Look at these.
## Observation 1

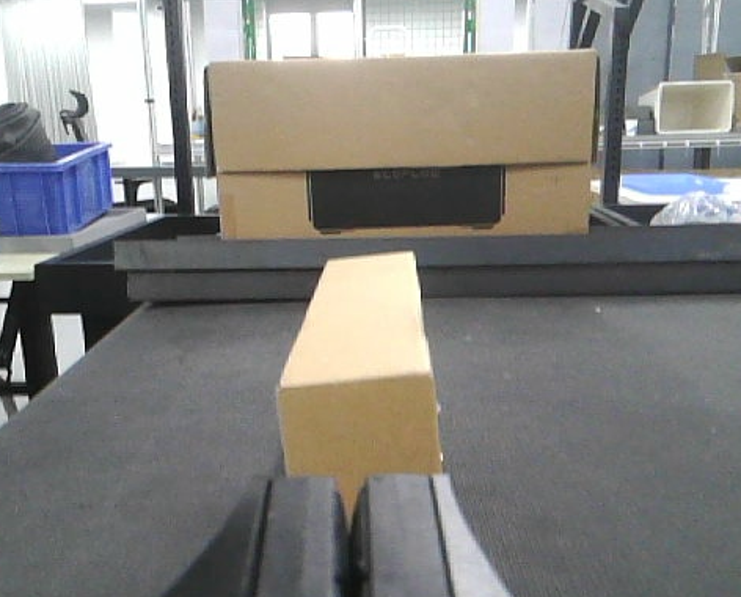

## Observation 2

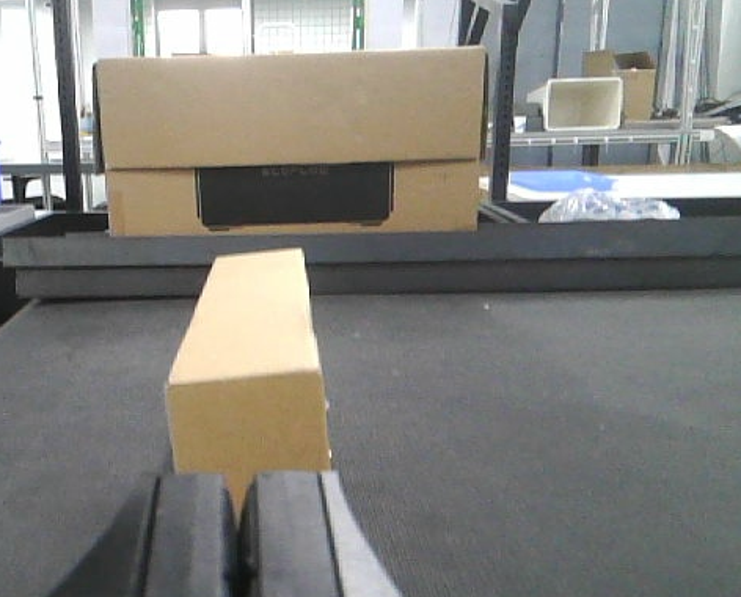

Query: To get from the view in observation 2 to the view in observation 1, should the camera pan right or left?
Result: left
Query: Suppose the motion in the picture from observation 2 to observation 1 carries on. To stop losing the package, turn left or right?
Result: right
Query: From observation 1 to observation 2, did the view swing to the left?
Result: no
